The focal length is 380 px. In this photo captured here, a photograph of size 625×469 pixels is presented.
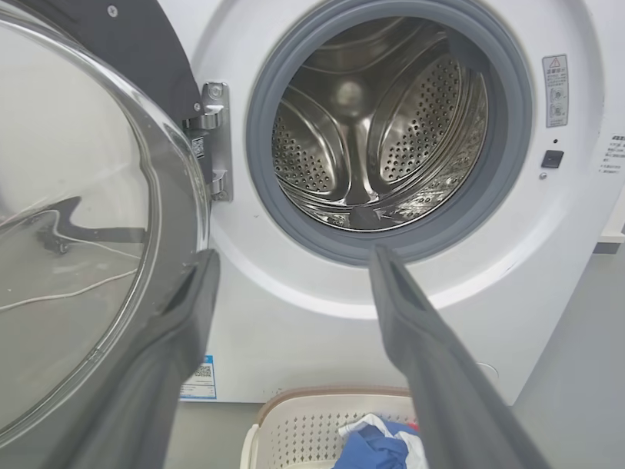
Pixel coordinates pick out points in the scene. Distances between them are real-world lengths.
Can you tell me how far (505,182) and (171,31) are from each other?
16.39 inches

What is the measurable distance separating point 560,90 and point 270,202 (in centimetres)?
36.7

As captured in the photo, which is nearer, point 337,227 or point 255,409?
point 337,227

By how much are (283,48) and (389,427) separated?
1.687 ft

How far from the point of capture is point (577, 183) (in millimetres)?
466

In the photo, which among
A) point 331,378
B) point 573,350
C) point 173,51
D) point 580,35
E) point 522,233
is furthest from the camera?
point 573,350

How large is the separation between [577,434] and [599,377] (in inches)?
7.06

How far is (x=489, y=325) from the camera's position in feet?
1.879

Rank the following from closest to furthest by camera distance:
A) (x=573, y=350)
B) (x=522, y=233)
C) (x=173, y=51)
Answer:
(x=173, y=51) < (x=522, y=233) < (x=573, y=350)

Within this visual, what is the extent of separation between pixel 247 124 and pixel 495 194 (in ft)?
1.073

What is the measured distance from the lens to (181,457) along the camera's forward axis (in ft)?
1.944

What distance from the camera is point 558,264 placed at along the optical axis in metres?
0.519

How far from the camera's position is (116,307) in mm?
323

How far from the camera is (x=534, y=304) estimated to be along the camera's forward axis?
55.4 cm

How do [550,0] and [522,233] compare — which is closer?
[550,0]

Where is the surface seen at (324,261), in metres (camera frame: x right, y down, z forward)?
(0.016, 0.039, 0.533)

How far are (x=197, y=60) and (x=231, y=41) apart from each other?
42mm

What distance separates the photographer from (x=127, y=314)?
12.97 inches

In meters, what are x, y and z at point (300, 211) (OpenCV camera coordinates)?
(-0.017, -0.031, 0.525)

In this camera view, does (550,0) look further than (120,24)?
Yes

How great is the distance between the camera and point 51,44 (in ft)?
0.710

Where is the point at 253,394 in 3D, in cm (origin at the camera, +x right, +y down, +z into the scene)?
(-10.2, 27.5, 64.1)

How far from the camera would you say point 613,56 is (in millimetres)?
387
